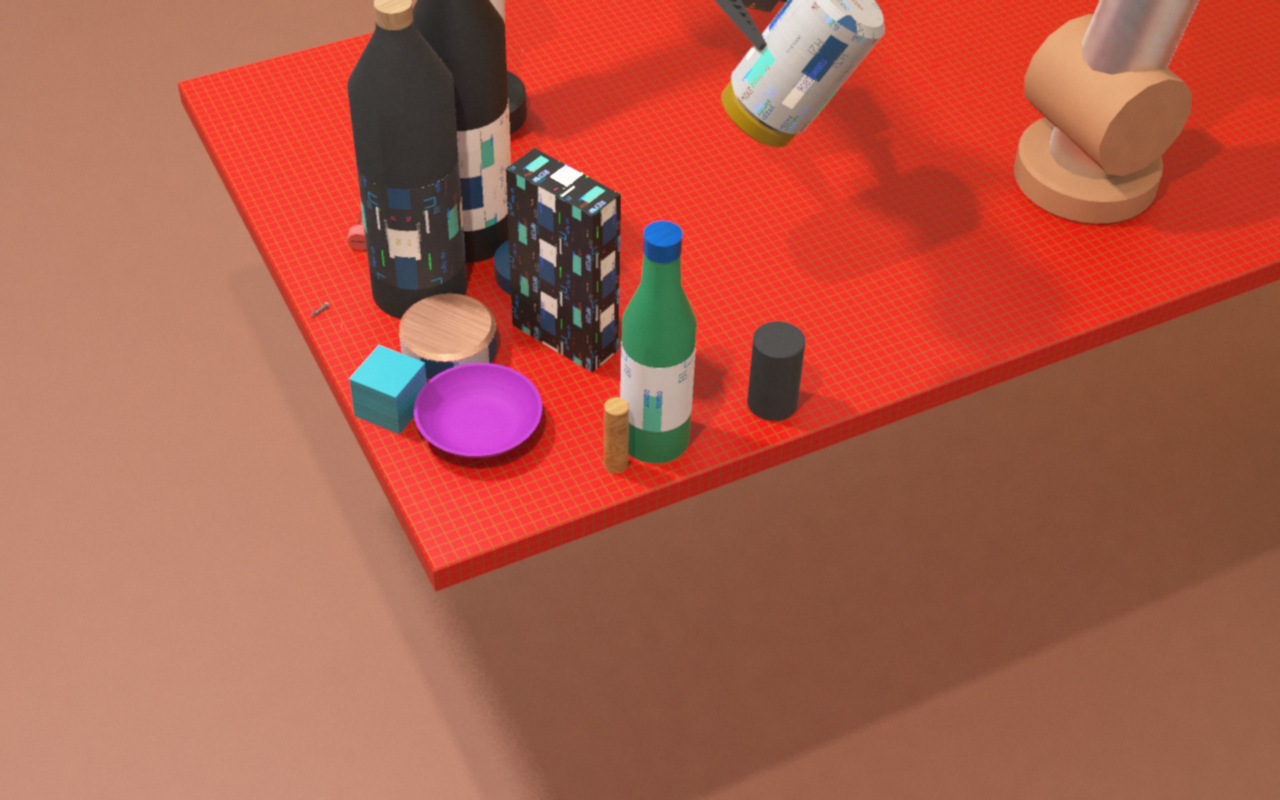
please estimate depth for the cylinder at (616, 435) 144 cm.
Distance, the spot at (401, 345) to the block at (387, 388)? 8 cm.
What's the distance to the block at (387, 388) from the camera position? 148 cm.
does the bottle at (659, 351) sit further than 300 cm away from the lens No.
Would you say the spot at (423, 105) sits under 70 cm away from the camera? No.
The jar at (800, 66) vs the spot at (1033, 77), which is nearer the lens? The jar at (800, 66).
Which is the more distant of the spot at (1157, 364) and the spot at (401, 345)? The spot at (1157, 364).
